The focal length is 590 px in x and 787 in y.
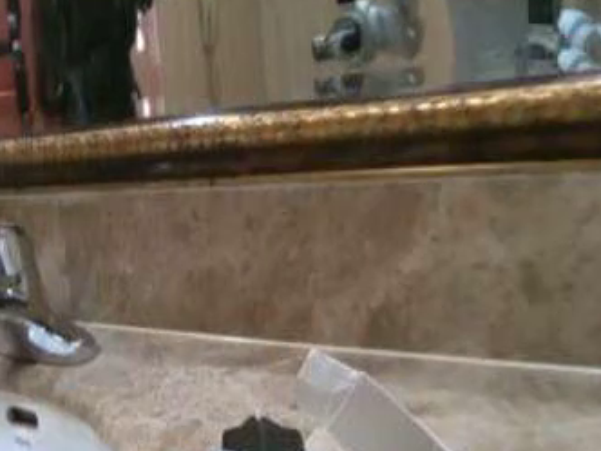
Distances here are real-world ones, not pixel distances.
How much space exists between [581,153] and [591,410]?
0.474 feet

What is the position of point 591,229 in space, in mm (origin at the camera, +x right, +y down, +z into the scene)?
(221, 3, 484)

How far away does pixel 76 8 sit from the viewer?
5.072 feet

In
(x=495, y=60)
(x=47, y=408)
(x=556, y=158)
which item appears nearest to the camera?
(x=556, y=158)

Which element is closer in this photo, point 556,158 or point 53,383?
point 556,158

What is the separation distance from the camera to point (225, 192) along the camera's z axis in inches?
23.32

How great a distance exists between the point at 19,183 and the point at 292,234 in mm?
366

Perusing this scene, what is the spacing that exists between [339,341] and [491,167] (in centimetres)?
17.9

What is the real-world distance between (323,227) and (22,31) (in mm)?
1337

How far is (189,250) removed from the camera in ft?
2.029

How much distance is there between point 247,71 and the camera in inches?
113.94

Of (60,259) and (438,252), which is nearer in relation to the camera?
(438,252)

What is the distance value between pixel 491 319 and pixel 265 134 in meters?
0.233

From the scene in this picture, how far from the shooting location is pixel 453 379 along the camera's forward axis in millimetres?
507

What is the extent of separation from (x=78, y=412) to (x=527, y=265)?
0.411 meters

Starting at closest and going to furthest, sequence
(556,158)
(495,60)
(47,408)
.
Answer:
(556,158), (47,408), (495,60)

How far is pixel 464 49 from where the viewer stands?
4.037ft

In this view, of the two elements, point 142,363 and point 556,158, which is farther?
point 142,363

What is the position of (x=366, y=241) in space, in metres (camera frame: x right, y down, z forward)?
(0.058, 0.011, 0.548)

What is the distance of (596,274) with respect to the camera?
0.487 m

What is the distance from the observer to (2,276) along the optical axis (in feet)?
1.922

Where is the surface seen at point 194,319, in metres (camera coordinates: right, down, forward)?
(-0.115, 0.076, 0.626)

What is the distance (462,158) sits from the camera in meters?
0.511
